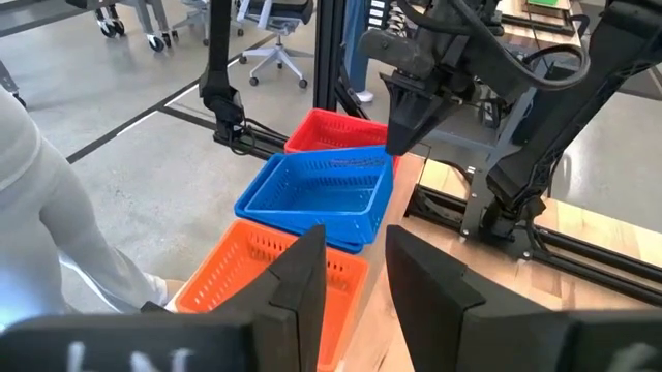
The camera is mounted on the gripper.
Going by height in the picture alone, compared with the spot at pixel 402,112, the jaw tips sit lower.
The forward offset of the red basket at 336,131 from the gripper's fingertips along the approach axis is 42.5 cm.
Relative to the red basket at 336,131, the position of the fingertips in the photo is lower.
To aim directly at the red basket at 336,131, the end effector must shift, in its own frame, down.
